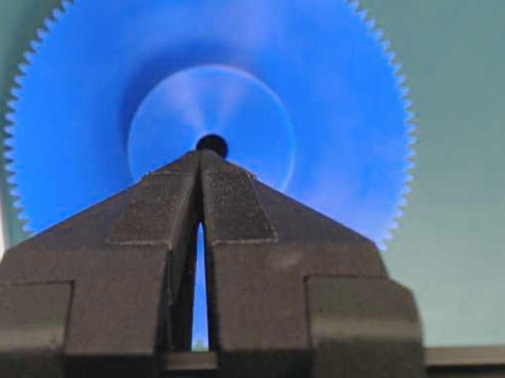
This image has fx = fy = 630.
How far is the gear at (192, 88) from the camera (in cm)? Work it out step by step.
True span ≈ 15.0 cm
Endpoints: (17, 82), (404, 97)
Span in the image = √((404 - 17)² + (97 - 82)²) = 387 px
Depth = focal length · true span / span in the image = 630 · 15.0 / 387 = 24.4 cm
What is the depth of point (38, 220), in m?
0.242
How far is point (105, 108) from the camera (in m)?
0.241
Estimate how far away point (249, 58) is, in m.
0.243
